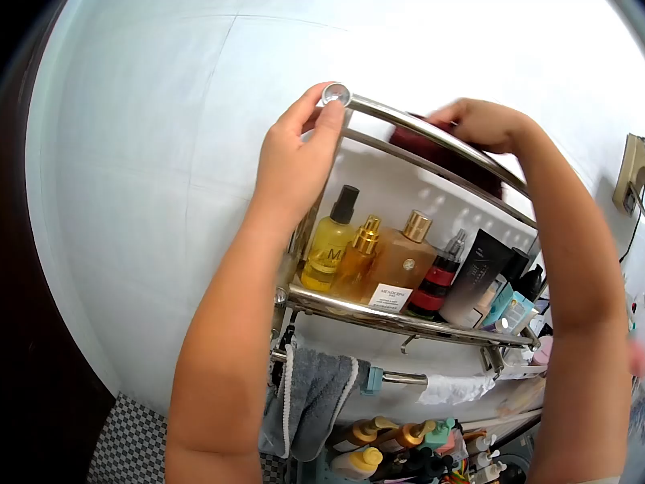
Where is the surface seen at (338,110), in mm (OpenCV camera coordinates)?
(11, -104, 177)

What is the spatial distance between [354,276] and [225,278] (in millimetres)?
169

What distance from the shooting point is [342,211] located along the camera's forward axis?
307mm

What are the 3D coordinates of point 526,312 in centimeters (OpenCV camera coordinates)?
(33.7, 11.6, 29.8)

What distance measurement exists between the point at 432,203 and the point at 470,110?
0.18 meters

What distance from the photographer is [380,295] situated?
29.4 cm

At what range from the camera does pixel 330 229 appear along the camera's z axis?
31.5cm

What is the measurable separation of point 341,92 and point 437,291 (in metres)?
0.27

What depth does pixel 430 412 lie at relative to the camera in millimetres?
626

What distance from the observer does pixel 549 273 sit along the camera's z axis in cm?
14.7

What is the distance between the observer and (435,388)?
1.164ft

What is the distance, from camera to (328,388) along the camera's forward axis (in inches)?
13.22

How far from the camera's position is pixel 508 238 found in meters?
0.37

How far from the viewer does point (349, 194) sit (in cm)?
29.6

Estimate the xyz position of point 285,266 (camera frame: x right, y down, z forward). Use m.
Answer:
(-0.046, 0.031, 0.305)
